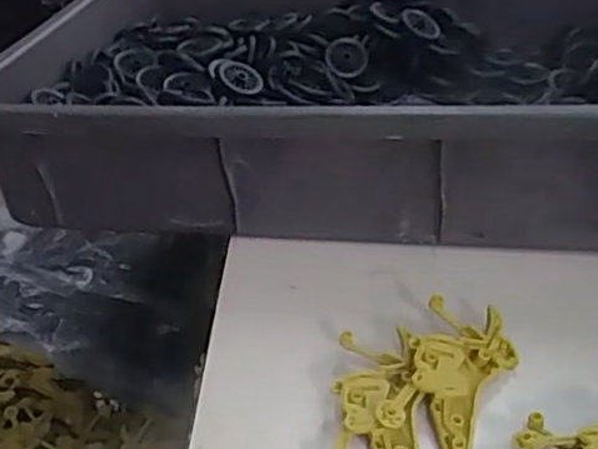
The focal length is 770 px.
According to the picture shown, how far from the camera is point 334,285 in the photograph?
463mm

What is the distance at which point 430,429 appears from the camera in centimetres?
35.6

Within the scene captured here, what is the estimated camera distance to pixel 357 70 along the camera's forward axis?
66.3 cm

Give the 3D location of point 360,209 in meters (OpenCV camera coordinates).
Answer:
(0.037, -0.009, 0.473)

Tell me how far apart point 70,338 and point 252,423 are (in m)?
0.446

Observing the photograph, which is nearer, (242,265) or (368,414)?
(368,414)

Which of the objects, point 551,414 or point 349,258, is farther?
point 349,258

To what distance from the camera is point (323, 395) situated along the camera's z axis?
381mm

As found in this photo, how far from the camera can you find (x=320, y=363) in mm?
403

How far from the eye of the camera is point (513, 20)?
27.39 inches

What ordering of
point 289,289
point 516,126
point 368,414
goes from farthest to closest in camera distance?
point 289,289 > point 516,126 > point 368,414

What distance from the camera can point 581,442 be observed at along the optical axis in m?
0.321

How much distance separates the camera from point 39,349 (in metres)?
0.765

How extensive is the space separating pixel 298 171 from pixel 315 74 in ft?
0.684

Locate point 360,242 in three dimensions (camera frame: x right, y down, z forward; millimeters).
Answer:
(39, 12, 494)

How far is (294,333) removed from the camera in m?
0.425

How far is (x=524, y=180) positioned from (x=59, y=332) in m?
0.507

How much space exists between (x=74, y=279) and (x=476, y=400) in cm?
46.9

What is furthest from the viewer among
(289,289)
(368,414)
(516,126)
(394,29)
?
(394,29)

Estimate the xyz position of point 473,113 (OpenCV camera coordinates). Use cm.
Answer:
(9.1, -5.8, 41.4)

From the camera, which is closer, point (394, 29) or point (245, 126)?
point (245, 126)

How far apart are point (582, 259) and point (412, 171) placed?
0.117 meters

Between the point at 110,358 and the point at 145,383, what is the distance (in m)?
0.046
